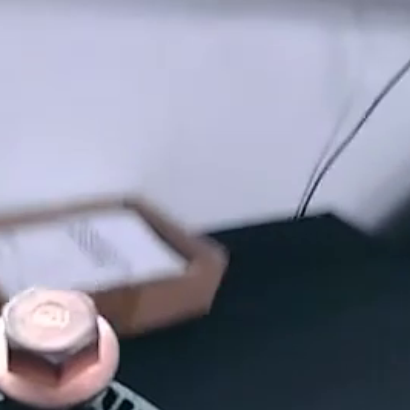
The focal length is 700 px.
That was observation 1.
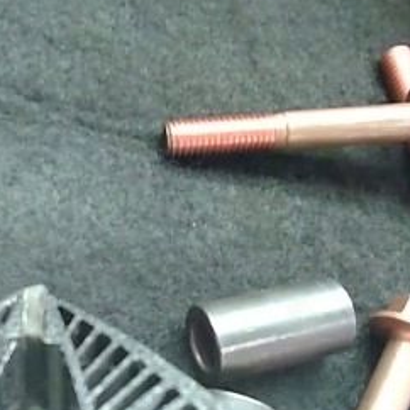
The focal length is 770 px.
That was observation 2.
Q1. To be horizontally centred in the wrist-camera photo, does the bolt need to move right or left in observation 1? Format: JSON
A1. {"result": "right"}

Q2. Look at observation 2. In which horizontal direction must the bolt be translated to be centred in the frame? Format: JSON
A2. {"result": "left"}

